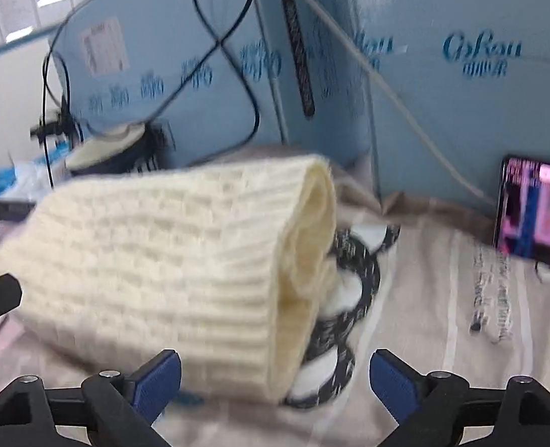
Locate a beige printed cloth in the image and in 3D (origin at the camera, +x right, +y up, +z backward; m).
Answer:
[537,334], at (0.133, -0.052, -0.150)

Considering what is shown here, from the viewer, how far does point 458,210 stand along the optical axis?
242 mm

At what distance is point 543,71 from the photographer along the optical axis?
0.170 metres

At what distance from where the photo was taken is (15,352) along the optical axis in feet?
0.769

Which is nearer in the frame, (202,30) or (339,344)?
(339,344)

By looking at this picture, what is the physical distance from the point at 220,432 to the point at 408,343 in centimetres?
10.2

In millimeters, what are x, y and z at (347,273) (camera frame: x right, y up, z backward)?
(44, -30, -226)

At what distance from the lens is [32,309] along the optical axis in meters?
0.183

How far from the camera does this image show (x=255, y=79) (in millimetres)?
299

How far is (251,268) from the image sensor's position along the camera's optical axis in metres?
0.158

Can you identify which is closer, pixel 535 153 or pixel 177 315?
pixel 177 315

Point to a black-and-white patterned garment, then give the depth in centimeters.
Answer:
(346, 293), 21.4 centimeters

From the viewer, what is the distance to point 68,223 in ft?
0.798

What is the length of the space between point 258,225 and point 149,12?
30.3 centimetres

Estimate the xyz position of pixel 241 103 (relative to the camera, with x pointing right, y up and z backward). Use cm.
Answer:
(-3.0, 10.8, -32.5)

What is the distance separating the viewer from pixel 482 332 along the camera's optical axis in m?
0.165

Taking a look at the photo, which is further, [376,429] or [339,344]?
[339,344]

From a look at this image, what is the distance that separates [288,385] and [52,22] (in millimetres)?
2215

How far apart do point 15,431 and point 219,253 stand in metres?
0.129
